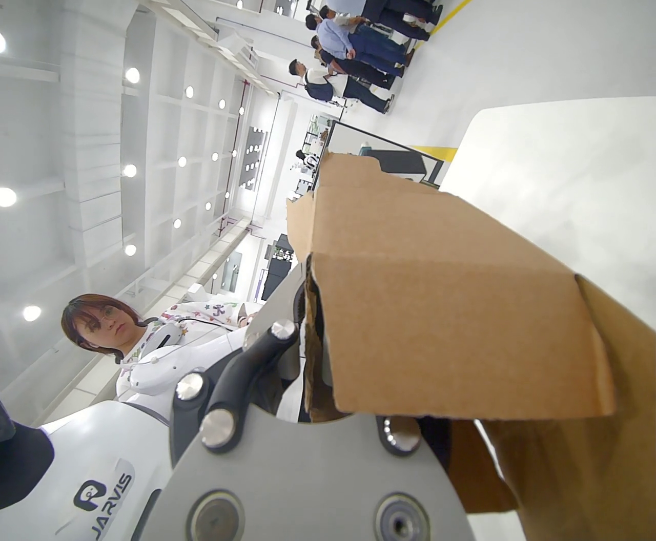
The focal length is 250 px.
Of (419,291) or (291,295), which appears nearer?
(419,291)

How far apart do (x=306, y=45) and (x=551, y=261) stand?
5.548 meters

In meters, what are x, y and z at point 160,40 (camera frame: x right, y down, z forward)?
(-2.818, -3.787, 3.855)

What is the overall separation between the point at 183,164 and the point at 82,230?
2401 mm

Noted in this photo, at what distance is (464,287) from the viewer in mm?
63

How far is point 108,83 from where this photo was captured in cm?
354.9

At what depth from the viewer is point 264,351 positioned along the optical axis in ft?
0.247

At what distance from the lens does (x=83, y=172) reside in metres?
3.737

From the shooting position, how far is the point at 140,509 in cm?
26.3

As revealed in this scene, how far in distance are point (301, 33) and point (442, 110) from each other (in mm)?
3882

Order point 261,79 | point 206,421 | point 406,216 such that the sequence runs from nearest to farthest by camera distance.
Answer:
1. point 206,421
2. point 406,216
3. point 261,79

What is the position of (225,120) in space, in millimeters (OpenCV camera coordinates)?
(-2527, -3591, 6175)

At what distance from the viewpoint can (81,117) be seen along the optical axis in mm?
3411

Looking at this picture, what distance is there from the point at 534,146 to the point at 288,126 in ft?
21.704

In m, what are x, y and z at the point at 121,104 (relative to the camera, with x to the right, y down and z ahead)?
(-3.563, -2.729, 3.998)

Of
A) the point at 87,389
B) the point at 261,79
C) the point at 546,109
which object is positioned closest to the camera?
the point at 546,109

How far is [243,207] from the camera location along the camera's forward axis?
692.7 centimetres

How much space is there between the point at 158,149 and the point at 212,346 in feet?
18.525

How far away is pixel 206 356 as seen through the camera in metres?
0.466

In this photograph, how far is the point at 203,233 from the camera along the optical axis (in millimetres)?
6556

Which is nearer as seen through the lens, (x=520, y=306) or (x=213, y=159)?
(x=520, y=306)

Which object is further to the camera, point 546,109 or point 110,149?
point 110,149

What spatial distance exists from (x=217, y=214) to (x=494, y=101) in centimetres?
694.7
